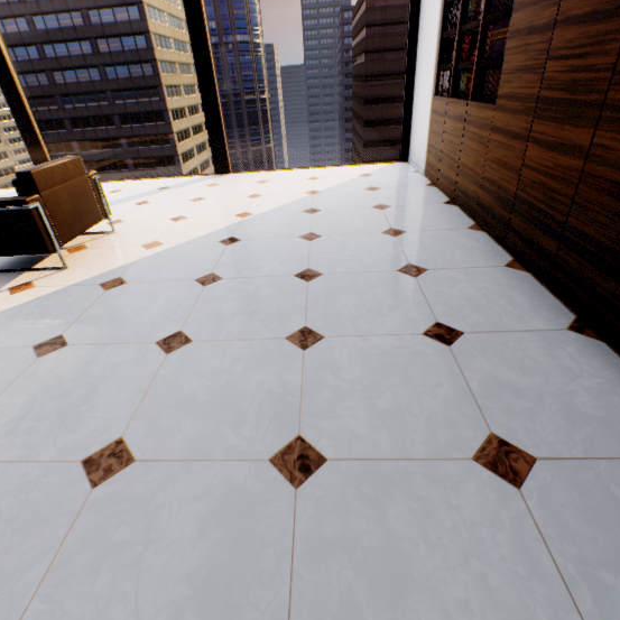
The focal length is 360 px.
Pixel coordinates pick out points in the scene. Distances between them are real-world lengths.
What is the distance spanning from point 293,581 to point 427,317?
57.6 inches

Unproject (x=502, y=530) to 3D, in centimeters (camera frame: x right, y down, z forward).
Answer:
(59, 67, 115)

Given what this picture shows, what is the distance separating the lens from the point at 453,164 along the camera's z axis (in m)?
3.70

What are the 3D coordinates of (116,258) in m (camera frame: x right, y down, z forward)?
(-1.73, -0.46, 3.12)

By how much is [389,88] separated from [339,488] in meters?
62.6

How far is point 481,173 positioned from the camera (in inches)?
121

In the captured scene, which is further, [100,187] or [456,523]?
[100,187]

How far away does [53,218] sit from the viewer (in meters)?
2.86

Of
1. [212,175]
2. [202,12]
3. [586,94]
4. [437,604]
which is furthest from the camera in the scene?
[212,175]

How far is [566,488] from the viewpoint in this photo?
1.25 m

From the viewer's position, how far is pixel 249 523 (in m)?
1.20

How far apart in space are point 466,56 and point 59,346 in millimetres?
4216

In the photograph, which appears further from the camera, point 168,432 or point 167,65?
point 167,65

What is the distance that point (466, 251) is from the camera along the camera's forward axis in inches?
110

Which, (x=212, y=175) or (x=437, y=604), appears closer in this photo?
(x=437, y=604)

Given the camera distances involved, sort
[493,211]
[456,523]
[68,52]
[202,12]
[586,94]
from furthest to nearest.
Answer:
1. [68,52]
2. [202,12]
3. [493,211]
4. [586,94]
5. [456,523]

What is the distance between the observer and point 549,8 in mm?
2050

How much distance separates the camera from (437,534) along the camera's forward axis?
3.77 ft

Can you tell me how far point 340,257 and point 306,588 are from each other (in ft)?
7.18

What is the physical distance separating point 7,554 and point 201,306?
1.46 m

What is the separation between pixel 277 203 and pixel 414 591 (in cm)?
384

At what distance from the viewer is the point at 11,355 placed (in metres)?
2.02

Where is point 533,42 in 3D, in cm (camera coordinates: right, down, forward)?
(140, -169, 223)
